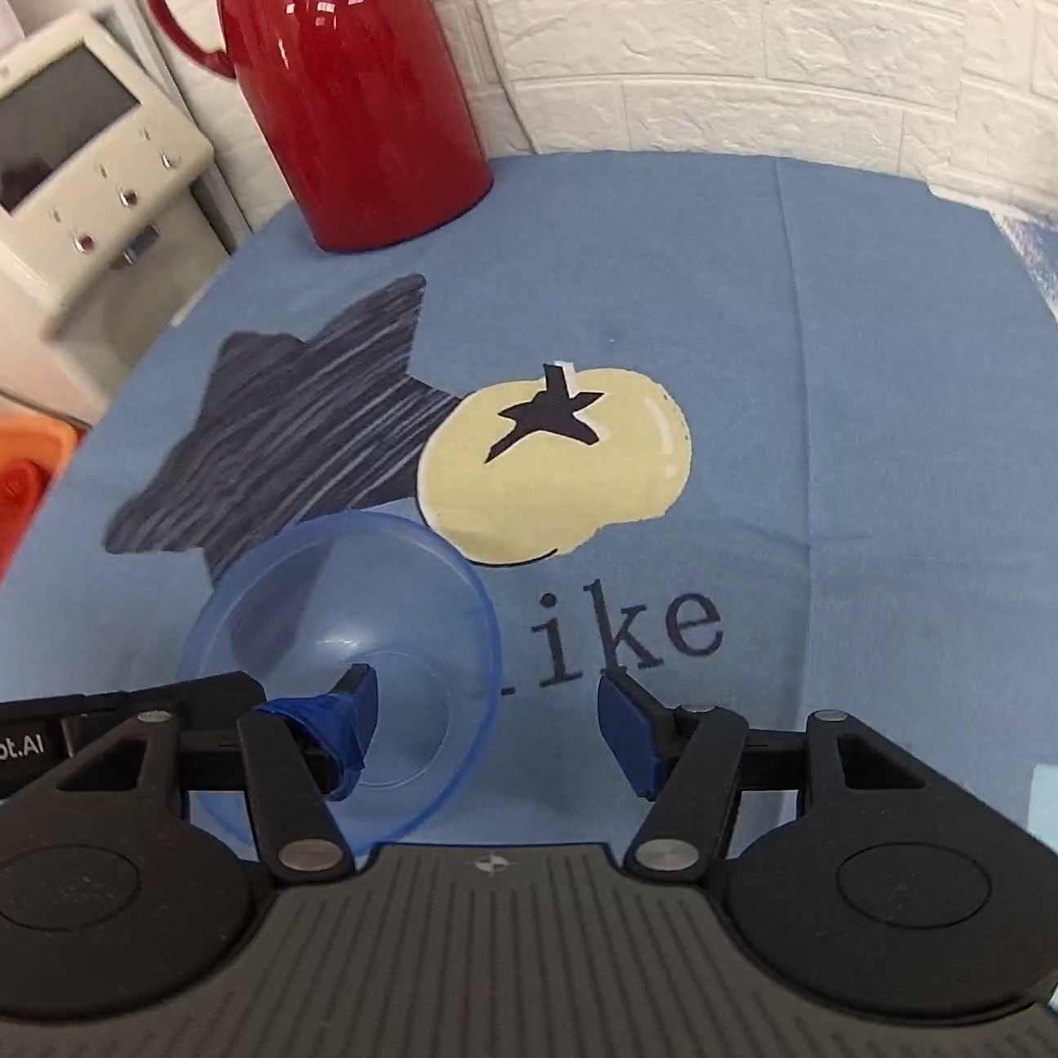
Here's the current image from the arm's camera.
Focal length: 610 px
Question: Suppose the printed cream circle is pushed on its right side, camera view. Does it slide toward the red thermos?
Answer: Yes

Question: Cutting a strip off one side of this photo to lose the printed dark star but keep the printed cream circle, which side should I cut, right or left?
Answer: Left

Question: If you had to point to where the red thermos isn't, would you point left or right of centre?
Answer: Right

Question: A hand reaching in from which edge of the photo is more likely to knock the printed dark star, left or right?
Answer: Left

